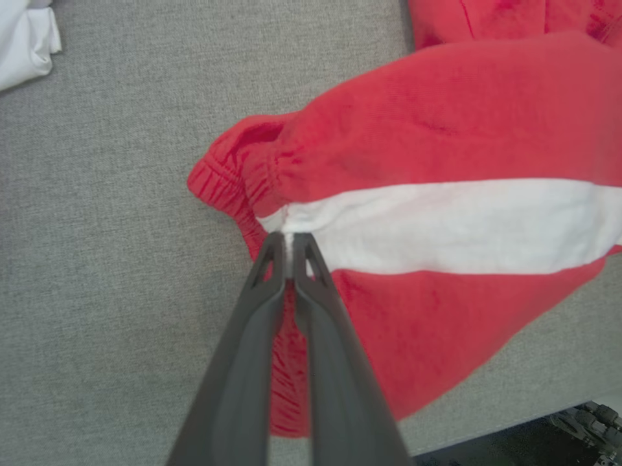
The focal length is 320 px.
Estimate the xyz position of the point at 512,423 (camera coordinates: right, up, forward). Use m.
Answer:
(0.123, -0.117, 0.202)

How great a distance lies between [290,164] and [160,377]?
12.7cm

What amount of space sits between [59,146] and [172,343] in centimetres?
11.5

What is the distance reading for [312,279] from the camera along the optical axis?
0.292 feet

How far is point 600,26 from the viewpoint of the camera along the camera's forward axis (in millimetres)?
175

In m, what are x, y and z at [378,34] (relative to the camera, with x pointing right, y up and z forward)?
(0.038, 0.111, 0.175)

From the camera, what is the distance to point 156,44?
0.504ft

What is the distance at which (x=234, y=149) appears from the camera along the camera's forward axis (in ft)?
0.415

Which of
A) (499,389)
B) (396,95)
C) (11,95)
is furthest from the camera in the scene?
(499,389)

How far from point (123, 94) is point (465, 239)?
172 millimetres

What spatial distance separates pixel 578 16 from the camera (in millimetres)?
170

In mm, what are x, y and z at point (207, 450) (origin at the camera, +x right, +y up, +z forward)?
(-16, -34, 48)

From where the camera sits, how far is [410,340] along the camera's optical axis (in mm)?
120

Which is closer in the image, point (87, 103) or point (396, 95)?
point (396, 95)

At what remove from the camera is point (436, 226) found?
122 mm

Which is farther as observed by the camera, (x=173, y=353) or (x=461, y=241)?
(x=173, y=353)

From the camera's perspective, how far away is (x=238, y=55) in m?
0.160

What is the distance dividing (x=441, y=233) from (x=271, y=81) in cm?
11.3

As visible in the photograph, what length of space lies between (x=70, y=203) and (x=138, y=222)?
0.035 meters

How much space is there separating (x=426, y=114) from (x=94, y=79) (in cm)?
16.0

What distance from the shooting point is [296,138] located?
0.365 ft

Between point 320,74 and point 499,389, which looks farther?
point 499,389

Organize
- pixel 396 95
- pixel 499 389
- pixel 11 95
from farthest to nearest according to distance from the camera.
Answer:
pixel 499 389 → pixel 11 95 → pixel 396 95
